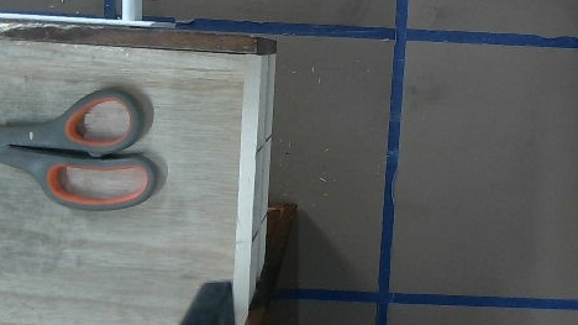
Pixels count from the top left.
fingertips → the scissors located at 61,151: 29.2 centimetres.
